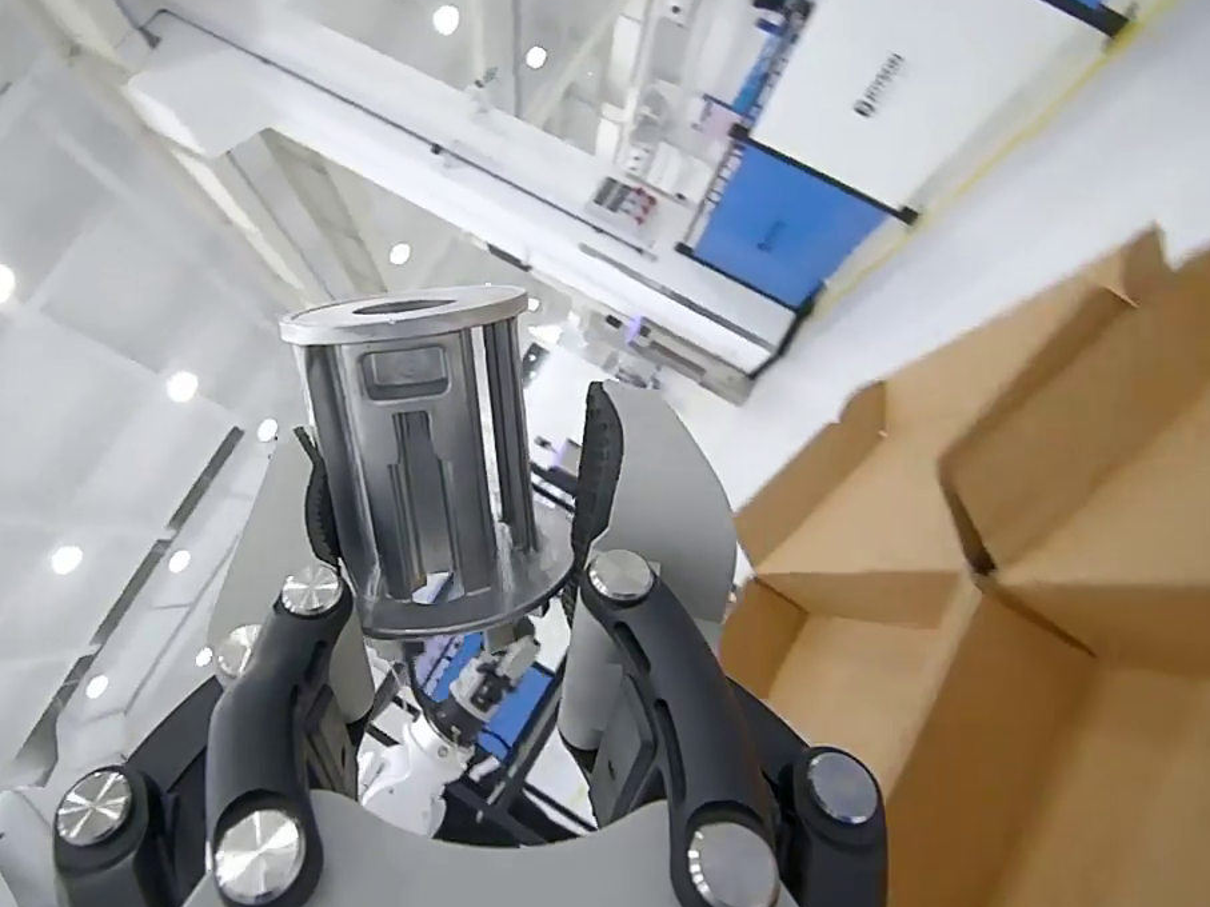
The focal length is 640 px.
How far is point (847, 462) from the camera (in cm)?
64.3
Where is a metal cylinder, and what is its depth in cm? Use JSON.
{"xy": [412, 444], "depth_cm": 10.8}
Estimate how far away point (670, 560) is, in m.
0.10
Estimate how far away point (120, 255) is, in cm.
356.1
